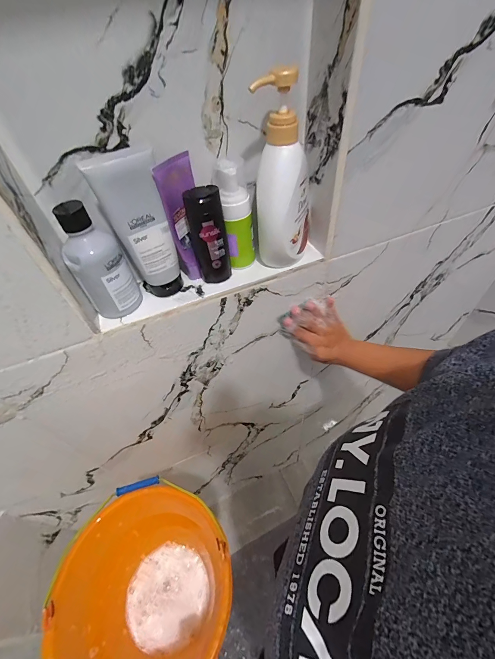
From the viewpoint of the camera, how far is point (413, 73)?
607 mm

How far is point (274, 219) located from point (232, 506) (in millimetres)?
1099

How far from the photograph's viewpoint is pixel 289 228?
1.287ft

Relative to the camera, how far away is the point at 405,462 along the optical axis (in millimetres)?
231

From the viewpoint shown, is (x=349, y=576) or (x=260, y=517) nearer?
(x=349, y=576)

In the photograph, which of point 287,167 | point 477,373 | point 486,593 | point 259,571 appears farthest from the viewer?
point 259,571

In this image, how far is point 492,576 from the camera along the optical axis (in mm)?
152

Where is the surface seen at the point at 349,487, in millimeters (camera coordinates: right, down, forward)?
(85, 132, 248)

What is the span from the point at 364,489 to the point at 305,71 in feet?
1.416

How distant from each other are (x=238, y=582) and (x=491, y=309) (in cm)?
115.9

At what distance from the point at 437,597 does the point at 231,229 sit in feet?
1.266

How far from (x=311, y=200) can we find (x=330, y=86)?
0.131 meters

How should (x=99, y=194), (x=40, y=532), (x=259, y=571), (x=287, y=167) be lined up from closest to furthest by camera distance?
1. (x=99, y=194)
2. (x=287, y=167)
3. (x=40, y=532)
4. (x=259, y=571)

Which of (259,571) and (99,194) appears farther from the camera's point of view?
(259,571)

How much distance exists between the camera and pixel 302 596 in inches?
8.49

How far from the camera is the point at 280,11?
0.292 metres

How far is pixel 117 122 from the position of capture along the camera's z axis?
30.9 cm

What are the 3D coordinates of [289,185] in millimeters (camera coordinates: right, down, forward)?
(51, -175, 361)

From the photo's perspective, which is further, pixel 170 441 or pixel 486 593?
pixel 170 441

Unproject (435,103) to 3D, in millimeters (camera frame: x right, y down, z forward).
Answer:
(216, -261, 342)

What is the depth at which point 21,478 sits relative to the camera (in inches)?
23.11

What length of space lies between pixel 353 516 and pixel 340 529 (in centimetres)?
1.5

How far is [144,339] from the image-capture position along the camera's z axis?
42.5 cm
